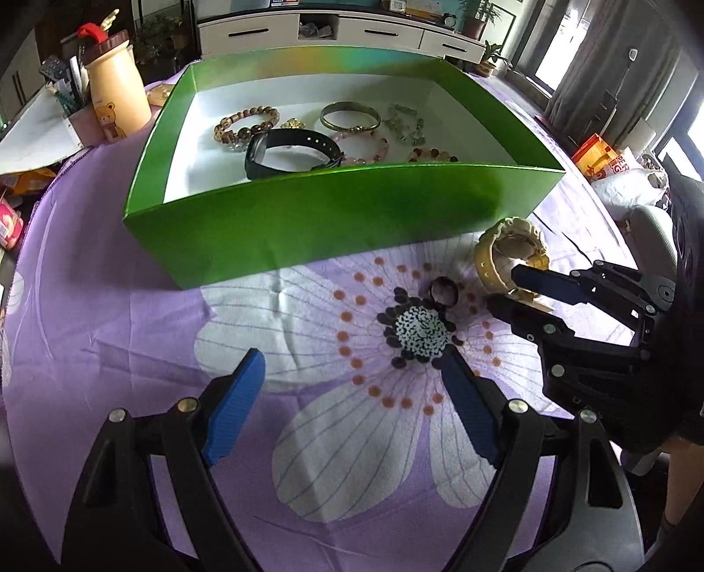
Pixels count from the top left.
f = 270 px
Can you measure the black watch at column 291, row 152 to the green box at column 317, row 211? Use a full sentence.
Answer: The black watch at column 291, row 152 and the green box at column 317, row 211 are 12.0 cm apart.
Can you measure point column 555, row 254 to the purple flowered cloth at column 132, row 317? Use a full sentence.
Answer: Point column 555, row 254 and the purple flowered cloth at column 132, row 317 are 34.9 cm apart.
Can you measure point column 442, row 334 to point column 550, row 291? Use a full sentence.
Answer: Point column 442, row 334 and point column 550, row 291 are 8.4 cm apart.
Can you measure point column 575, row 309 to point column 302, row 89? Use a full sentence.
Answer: Point column 575, row 309 and point column 302, row 89 are 34.6 cm apart.
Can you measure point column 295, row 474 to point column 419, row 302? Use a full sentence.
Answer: Point column 295, row 474 and point column 419, row 302 are 12.5 cm apart.
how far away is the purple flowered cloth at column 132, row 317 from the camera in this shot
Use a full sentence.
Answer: The camera is separated from the purple flowered cloth at column 132, row 317 by 13.0 cm.
